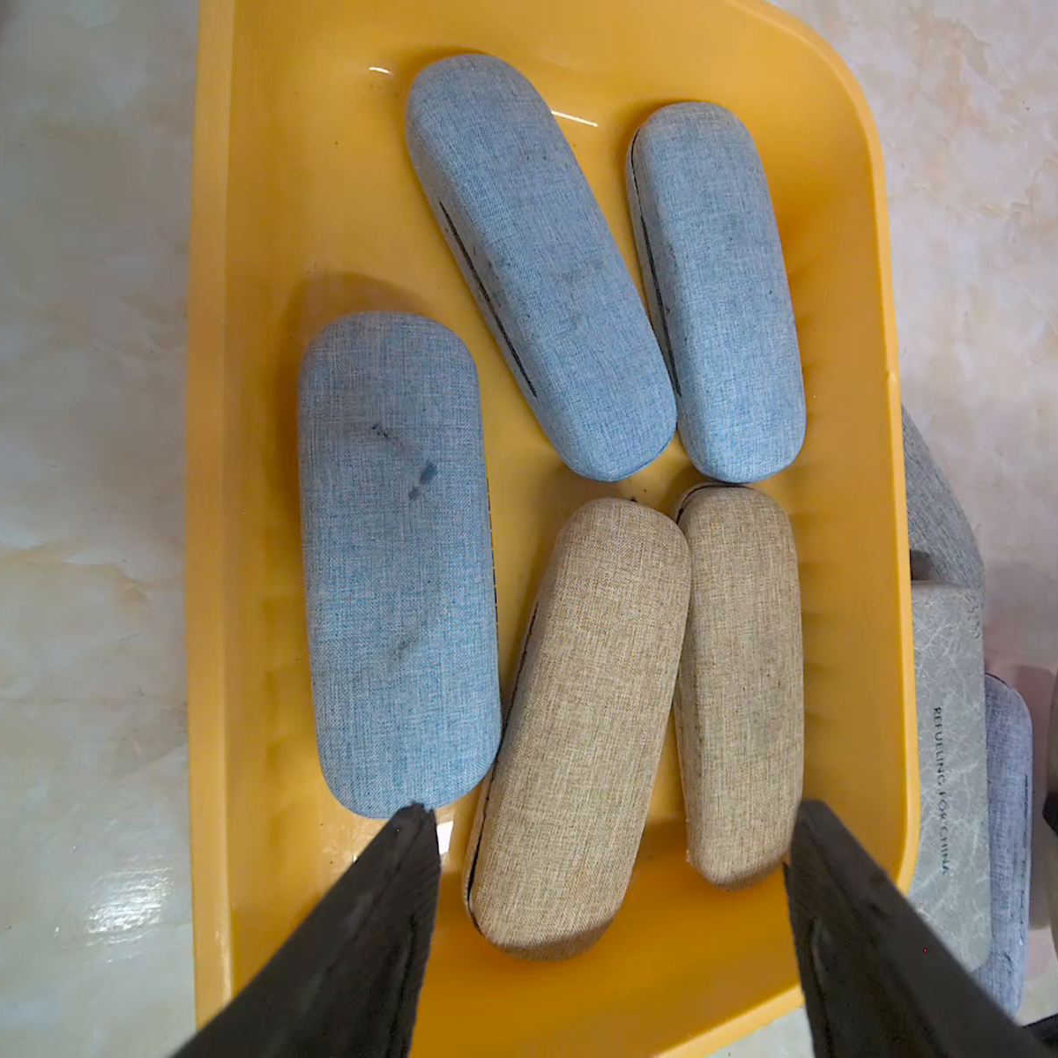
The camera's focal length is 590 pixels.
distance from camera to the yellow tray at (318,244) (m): 0.218
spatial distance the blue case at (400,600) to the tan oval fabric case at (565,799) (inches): 3.4
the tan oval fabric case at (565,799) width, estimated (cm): 5.9
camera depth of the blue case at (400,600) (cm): 18.9
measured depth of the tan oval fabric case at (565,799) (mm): 207
